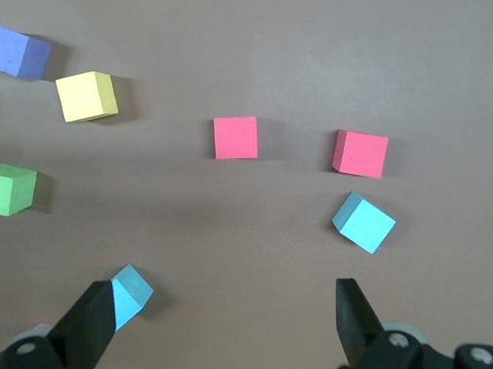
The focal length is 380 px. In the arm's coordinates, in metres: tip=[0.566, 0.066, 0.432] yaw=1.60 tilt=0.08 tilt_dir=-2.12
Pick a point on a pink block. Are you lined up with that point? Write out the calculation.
Pink block: at (360, 151)
Going straight down, the gripper lands at: (259, 165)
Gap right in the image ≈ 0.144 m
Gap up in the image ≈ 0.025 m
Image right, in the arm's axes = (cos(yaw), sin(yaw)) = (cos(1.60), sin(1.60)) = (-0.029, 1.000)
Image up, in the arm's axes = (-sin(yaw), cos(yaw)) = (-1.000, -0.029)
Move = gap right * image right + gap up * image up = 0.144 * (-0.029, 1.000) + 0.025 * (-1.000, -0.029) = (-0.029, 0.143) m
Target = tip + move = (0.566, 0.066) + (-0.029, 0.143) = (0.537, 0.209) m
Distance to move = sqrt((-0.029)^2 + 0.143^2) = 0.146 m
Lined up (within 0.02 m)? 0.146 >= 0.02, so no
